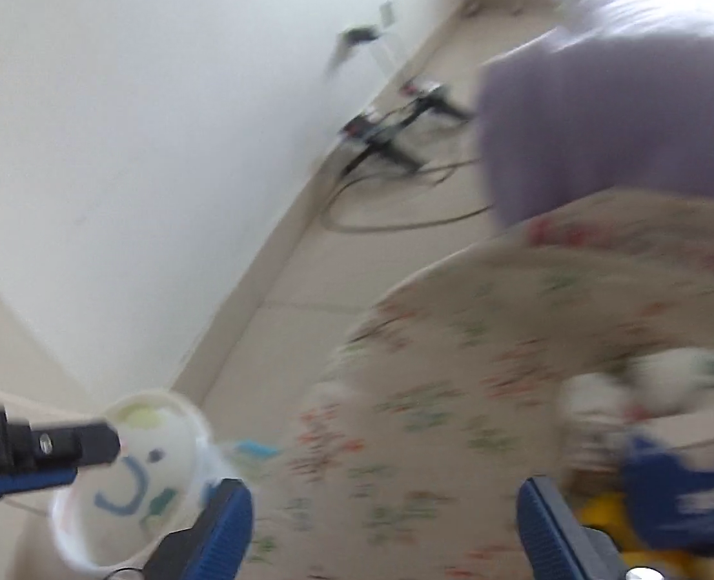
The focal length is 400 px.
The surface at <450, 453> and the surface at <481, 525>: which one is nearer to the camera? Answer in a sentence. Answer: Depth-wise, of the surface at <450, 453> and the surface at <481, 525>, the nearer is the surface at <481, 525>.
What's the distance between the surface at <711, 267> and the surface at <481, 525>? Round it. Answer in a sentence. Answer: The distance from the surface at <711, 267> to the surface at <481, 525> is 22 centimeters.
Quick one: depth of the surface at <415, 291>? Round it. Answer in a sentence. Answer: From the lens, the surface at <415, 291> is about 38 centimeters away.
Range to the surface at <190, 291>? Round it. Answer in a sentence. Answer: The surface at <190, 291> has a depth from the camera of 75 centimeters.
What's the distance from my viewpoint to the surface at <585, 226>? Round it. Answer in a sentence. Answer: Judging by eye, the surface at <585, 226> is 27 centimeters from the camera.
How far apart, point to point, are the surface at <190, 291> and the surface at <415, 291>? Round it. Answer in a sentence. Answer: A string stretched from the surface at <190, 291> to the surface at <415, 291> would measure 50 centimeters.
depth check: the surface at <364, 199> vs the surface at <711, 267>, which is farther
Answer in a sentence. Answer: Of the surface at <364, 199> and the surface at <711, 267>, the one farther from the camera is the surface at <364, 199>.
